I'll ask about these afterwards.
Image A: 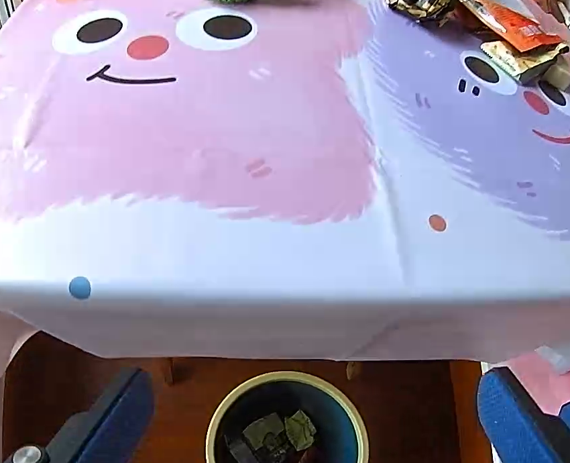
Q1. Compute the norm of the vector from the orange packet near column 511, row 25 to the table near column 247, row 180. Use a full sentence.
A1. As the crow flies, the orange packet near column 511, row 25 to the table near column 247, row 180 is 33.6 cm.

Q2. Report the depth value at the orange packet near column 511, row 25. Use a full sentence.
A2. From where the picture was taken, the orange packet near column 511, row 25 is about 34.8 cm away.

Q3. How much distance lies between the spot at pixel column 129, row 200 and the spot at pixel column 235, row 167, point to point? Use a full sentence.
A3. The distance from the spot at pixel column 129, row 200 to the spot at pixel column 235, row 167 is 6.6 cm.

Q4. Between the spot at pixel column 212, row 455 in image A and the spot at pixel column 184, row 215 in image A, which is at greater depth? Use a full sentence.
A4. Between the spot at pixel column 212, row 455 in image A and the spot at pixel column 184, row 215 in image A, the more distant from the lens is the spot at pixel column 212, row 455 in image A.

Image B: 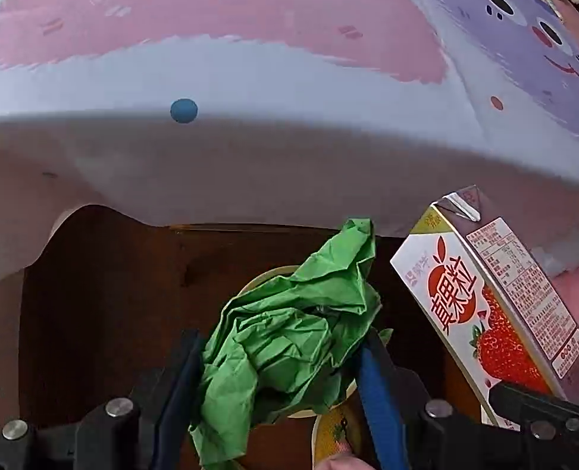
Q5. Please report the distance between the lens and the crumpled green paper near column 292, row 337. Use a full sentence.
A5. The picture puts the crumpled green paper near column 292, row 337 at a depth of 10.0 cm.

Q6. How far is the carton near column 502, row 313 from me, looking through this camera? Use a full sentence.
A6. The distance from the camera to the carton near column 502, row 313 is 13.0 cm.

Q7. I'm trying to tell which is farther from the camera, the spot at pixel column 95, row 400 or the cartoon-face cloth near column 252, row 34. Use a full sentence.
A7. As for the spot at pixel column 95, row 400 and the cartoon-face cloth near column 252, row 34, the farther away is the spot at pixel column 95, row 400.

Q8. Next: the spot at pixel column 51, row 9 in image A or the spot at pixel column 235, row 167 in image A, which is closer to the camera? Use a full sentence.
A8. Measured from the camera, the closer of the spot at pixel column 51, row 9 in image A and the spot at pixel column 235, row 167 in image A is the spot at pixel column 235, row 167 in image A.

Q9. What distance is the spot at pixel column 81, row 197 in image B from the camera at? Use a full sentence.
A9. Measured from the camera, the spot at pixel column 81, row 197 in image B is 24.0 cm away.

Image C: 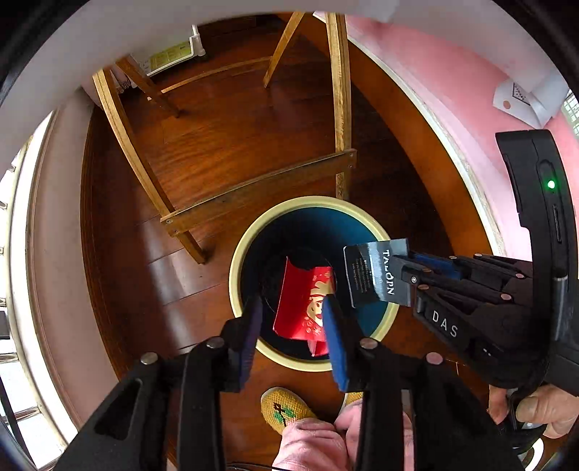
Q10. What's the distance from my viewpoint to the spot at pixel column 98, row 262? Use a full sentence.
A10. The distance between the lens and the spot at pixel column 98, row 262 is 48.2 cm.

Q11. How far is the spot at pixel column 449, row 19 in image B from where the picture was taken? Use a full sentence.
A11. The distance from the camera to the spot at pixel column 449, row 19 in image B is 25.0 cm.

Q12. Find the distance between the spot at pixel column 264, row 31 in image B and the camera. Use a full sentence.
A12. The camera sees the spot at pixel column 264, row 31 in image B at a depth of 18.8 cm.

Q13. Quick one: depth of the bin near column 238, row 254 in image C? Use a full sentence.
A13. From where the picture was taken, the bin near column 238, row 254 in image C is about 28.5 cm away.

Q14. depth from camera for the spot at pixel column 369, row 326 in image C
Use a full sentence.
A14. From the lens, the spot at pixel column 369, row 326 in image C is about 30.4 cm away.

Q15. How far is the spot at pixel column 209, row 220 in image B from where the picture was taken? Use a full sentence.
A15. The spot at pixel column 209, row 220 in image B is at a depth of 27.3 cm.

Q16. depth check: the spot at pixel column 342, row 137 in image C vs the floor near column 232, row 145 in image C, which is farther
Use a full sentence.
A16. Between the floor near column 232, row 145 in image C and the spot at pixel column 342, row 137 in image C, the one that lies farther from the camera is the floor near column 232, row 145 in image C.

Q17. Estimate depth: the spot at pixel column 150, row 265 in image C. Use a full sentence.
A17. The spot at pixel column 150, row 265 in image C sits 52.0 cm from the camera.

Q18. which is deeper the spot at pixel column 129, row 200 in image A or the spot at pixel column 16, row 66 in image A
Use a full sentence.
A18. Checking the spot at pixel column 129, row 200 in image A against the spot at pixel column 16, row 66 in image A, the farther from the camera turns out to be the spot at pixel column 16, row 66 in image A.

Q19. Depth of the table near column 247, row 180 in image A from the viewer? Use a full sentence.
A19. The distance from the camera to the table near column 247, row 180 in image A is 24.2 cm.

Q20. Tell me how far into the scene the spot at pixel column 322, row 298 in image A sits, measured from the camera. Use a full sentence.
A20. Measured from the camera, the spot at pixel column 322, row 298 in image A is 21.3 cm away.

